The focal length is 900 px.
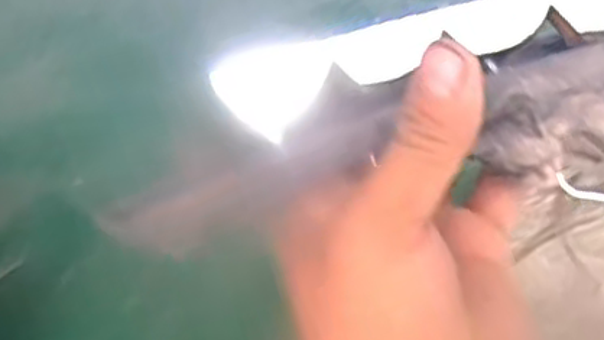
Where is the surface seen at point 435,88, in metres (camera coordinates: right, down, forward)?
(0.038, -0.023, 0.255)

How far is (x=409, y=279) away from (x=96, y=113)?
3.100ft

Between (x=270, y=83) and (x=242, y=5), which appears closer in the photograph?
(x=270, y=83)

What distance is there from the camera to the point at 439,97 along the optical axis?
254 millimetres

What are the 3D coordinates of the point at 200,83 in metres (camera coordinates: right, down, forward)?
(-0.127, -0.110, 1.166)

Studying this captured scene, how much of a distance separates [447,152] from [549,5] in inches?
2.78

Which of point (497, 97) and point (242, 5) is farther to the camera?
point (242, 5)

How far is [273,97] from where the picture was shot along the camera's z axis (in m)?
0.284

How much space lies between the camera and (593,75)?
276mm

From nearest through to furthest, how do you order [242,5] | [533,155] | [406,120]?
[406,120] → [533,155] → [242,5]

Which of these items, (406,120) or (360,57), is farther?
(360,57)

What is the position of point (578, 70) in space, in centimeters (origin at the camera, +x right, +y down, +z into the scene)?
(8.6, -3.1, 27.5)

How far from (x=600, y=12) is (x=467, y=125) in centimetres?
7.2

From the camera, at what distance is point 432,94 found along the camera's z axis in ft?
0.836

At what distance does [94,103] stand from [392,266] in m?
0.959

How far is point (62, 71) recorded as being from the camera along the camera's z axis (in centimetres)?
121.4

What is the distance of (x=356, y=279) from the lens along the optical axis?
0.248m

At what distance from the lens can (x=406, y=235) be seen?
9.75 inches

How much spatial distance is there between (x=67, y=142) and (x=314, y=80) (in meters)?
0.868

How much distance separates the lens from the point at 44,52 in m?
1.257

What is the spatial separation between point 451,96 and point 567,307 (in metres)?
0.579

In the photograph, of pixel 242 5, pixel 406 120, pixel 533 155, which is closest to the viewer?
pixel 406 120

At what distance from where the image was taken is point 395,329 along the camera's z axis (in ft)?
0.805
